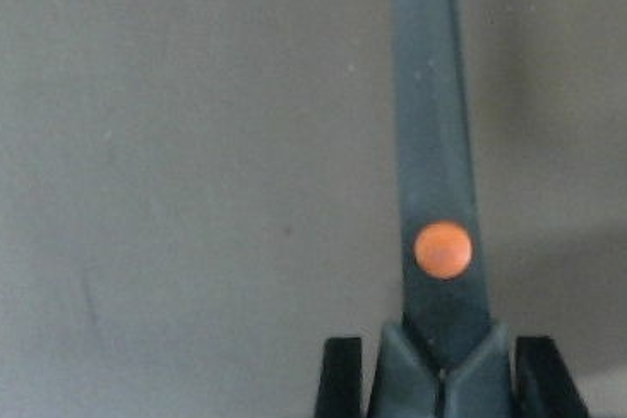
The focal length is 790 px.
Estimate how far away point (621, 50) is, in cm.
15.3
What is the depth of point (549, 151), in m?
0.158
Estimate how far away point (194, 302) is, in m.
0.167
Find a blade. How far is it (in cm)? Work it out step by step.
Position in the image: (446, 314)
Edges: (394, 68), (460, 61)
Size in pixels = √((460 - 394)² + (68 - 61)²) = 66 px
Physical size ≈ 1.2 cm
Depth = focal length × physical size / size in pixels = 790 × 1.2 / 66 = 14.4 cm
